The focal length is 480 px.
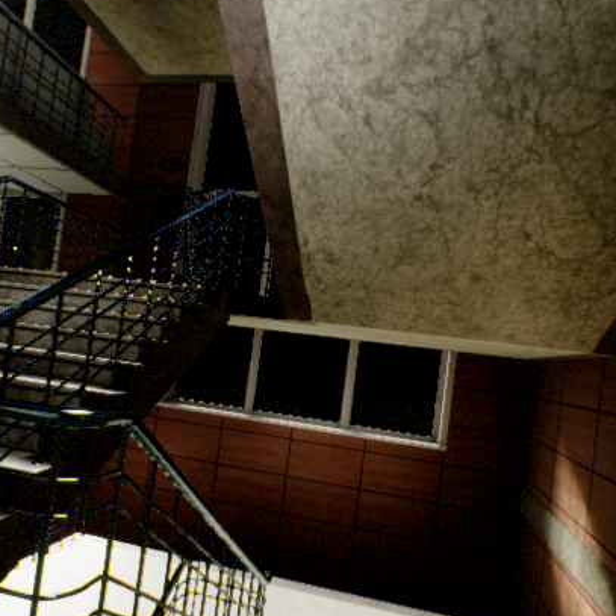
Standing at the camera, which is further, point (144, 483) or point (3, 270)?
point (144, 483)

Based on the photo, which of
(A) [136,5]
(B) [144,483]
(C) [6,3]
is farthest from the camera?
(C) [6,3]

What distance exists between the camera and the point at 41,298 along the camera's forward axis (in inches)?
92.0

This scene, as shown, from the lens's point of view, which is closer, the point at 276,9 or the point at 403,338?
the point at 276,9

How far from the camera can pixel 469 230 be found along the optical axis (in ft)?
10.3

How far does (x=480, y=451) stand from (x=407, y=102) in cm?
477

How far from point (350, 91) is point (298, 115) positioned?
12.7 inches

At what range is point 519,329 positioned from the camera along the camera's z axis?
3748mm

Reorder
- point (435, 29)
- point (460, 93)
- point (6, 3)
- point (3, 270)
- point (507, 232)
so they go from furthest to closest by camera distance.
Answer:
point (6, 3), point (3, 270), point (507, 232), point (460, 93), point (435, 29)

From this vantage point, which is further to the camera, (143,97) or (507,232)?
(143,97)

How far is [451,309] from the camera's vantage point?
3.74 m

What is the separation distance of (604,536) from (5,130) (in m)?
6.72

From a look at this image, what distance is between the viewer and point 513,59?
234 cm

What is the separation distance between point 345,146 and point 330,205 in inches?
17.5

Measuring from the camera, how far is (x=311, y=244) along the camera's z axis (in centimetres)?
352

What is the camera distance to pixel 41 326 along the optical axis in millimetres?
3671

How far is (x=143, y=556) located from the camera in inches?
76.2

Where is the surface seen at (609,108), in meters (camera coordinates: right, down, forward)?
(1.44, -0.95, 2.42)

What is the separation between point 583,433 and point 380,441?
2565 millimetres

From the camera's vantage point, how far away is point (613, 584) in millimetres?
3275

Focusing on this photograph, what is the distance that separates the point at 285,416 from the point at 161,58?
17.2ft

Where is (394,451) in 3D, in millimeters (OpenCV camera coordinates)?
(1121, 1893, 6208)

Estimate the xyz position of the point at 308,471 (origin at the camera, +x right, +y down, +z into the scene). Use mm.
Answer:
(-3, 2220, 6383)
